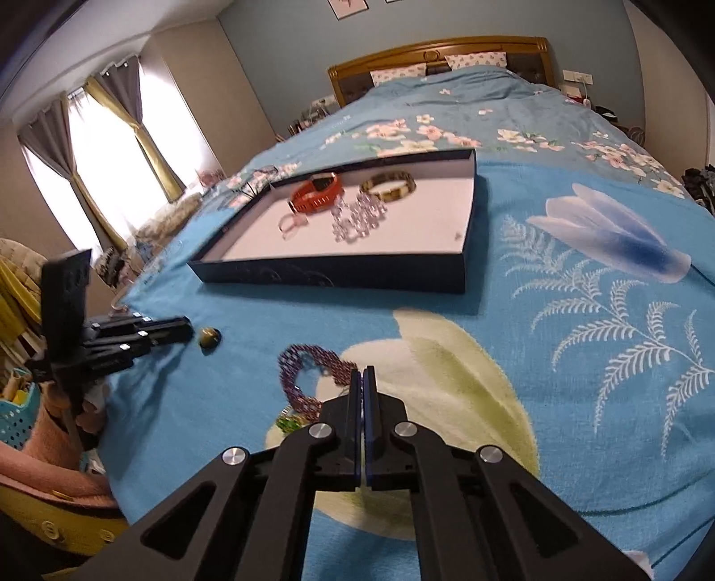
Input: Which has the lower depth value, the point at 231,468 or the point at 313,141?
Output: The point at 231,468
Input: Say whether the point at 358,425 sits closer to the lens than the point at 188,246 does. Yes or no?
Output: Yes
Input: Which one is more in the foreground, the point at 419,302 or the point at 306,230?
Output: The point at 419,302
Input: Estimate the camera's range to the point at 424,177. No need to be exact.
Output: 28 centimeters
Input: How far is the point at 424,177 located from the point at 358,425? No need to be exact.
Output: 28 centimeters
